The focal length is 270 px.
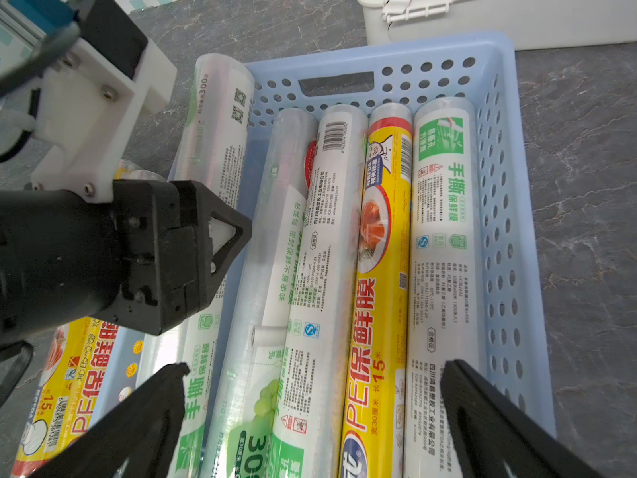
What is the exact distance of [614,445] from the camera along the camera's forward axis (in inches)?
6.94

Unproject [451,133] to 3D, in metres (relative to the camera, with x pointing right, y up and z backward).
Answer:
(0.104, 0.077, -0.210)

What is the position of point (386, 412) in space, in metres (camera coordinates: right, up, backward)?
(0.043, -0.104, -0.176)

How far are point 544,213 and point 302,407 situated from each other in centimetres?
23.4

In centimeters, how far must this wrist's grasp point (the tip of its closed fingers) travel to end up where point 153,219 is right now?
9.6

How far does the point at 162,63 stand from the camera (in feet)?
0.498

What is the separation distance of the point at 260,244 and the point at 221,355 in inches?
3.59

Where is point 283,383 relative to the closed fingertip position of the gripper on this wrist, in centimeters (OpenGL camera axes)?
(-2.3, -4.7, -9.6)

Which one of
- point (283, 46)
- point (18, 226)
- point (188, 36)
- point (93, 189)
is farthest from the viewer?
point (188, 36)

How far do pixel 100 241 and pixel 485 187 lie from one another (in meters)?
0.232

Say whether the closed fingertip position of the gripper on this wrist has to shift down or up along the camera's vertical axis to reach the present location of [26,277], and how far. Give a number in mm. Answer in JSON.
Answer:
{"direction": "up", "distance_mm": 35}

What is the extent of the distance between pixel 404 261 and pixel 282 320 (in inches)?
4.10

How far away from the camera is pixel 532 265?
141 mm

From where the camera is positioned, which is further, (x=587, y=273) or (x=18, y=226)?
(x=587, y=273)

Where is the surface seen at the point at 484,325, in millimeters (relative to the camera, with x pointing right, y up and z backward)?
(105, -51, -173)

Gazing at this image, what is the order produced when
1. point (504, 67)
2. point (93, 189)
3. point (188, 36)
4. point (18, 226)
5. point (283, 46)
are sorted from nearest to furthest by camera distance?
point (18, 226), point (93, 189), point (504, 67), point (283, 46), point (188, 36)

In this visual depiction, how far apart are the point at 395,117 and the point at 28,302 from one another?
0.841ft

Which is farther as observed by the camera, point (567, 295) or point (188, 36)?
point (188, 36)

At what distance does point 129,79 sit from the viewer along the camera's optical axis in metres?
0.134

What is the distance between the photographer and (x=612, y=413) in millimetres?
181

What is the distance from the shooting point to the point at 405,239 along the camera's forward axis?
212 mm

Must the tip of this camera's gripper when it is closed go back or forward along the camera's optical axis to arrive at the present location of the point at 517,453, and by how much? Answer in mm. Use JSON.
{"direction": "back", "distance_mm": 31}

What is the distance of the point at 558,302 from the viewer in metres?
0.204

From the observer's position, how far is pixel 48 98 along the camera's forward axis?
0.115 meters

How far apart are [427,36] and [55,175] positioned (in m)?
0.316

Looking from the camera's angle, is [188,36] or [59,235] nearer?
[59,235]

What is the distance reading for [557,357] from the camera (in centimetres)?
19.5
